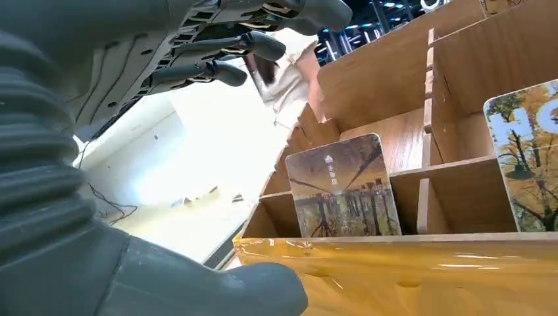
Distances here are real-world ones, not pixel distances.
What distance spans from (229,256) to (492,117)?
258 mm

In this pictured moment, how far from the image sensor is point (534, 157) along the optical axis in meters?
0.094

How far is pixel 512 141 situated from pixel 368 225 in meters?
0.063

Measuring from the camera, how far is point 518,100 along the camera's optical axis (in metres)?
0.097

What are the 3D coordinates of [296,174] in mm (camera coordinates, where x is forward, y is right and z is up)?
(146, 6, -8)

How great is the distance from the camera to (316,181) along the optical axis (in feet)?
0.461

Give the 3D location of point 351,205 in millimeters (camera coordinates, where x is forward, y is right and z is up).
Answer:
(132, 31, -22)

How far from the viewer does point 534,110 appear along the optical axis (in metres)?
0.094

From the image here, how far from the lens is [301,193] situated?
0.479ft

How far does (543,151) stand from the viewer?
9.3 centimetres

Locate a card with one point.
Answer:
(343, 186)

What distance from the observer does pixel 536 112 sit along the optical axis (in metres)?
0.094

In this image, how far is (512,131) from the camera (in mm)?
98

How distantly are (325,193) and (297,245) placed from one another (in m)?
0.028

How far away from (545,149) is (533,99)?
17 millimetres
